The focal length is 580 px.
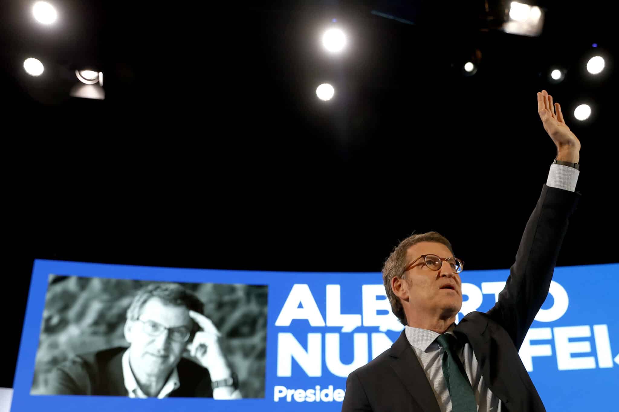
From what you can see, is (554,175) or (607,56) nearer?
(554,175)

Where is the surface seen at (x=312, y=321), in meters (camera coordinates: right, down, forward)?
(0.03, 0.98, 4.93)

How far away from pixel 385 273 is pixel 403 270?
136 mm

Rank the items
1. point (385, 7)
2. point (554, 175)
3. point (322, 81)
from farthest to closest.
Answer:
point (322, 81) → point (385, 7) → point (554, 175)

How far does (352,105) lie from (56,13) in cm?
239

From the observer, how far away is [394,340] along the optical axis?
4.86 metres

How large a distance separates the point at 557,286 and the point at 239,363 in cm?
264

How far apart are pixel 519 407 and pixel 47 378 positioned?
4.08m

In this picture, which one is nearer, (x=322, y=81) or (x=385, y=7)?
(x=385, y=7)

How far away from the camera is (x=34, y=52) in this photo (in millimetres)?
4379

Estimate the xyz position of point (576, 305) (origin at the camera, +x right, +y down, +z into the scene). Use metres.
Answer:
(2.08, 0.78, 4.53)

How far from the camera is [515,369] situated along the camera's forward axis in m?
1.51

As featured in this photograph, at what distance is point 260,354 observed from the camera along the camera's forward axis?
15.9ft

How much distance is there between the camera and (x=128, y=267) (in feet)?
16.3

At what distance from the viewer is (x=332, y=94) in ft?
15.9

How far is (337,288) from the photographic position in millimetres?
5039

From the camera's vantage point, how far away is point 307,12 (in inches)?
165

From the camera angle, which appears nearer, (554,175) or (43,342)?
(554,175)

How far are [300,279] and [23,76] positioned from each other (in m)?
2.76

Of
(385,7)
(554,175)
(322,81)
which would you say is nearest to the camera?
(554,175)

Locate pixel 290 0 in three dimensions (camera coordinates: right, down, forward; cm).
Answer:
(-14, -147, 414)

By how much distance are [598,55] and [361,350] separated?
2.95 meters

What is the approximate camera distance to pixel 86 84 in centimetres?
466
